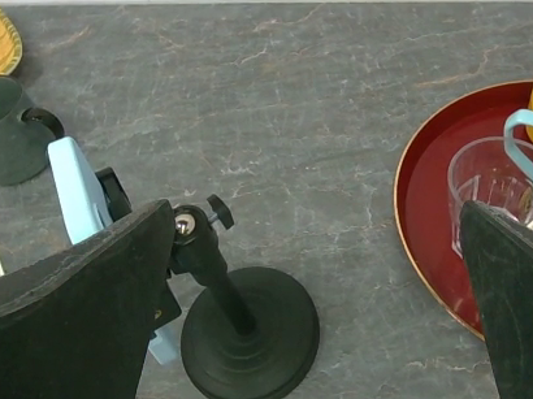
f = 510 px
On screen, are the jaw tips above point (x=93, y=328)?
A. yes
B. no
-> A
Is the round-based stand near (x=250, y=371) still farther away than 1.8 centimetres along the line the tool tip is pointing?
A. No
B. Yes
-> B
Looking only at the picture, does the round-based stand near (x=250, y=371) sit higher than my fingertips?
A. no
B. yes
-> A
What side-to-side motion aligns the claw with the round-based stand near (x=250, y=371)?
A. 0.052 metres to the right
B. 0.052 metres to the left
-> B
